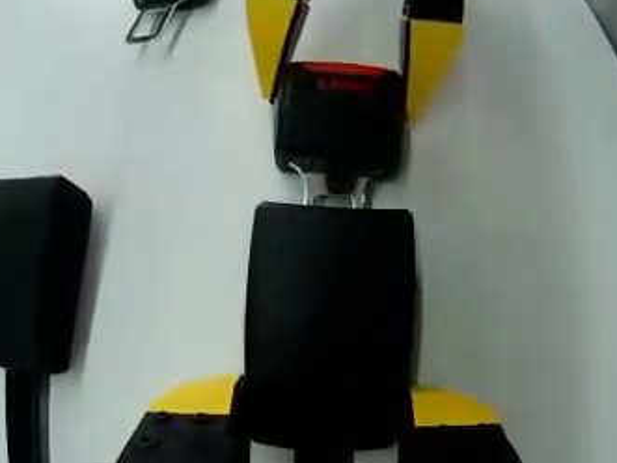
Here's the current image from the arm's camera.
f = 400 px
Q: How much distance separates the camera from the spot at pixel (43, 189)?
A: Around 12.3 centimeters
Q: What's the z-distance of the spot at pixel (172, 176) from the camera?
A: Around 15.8 centimeters
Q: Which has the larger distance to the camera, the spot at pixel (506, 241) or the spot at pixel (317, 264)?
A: The spot at pixel (506, 241)
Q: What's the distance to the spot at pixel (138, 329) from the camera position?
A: Around 13.4 centimeters
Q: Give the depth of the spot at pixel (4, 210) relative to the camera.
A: Around 11.8 centimeters
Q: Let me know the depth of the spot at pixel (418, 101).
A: Around 15.3 centimeters
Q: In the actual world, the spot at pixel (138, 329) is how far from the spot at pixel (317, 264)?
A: Around 7.3 centimeters
